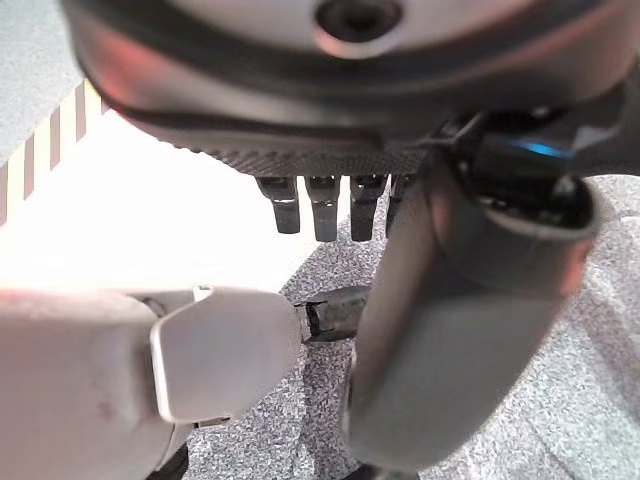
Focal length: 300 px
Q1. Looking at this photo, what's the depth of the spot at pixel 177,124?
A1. 0.058 meters.

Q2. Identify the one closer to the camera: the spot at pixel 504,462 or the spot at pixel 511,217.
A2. The spot at pixel 511,217.

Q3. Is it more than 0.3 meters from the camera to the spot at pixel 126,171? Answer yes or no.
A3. Yes.

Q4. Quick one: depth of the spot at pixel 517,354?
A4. 0.068 meters.

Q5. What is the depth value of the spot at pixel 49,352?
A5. 0.066 meters.

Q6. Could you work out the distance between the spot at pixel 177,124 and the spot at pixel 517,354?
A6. 0.086 meters.

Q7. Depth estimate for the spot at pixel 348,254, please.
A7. 0.454 meters.

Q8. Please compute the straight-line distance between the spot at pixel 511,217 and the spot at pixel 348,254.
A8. 0.399 meters.

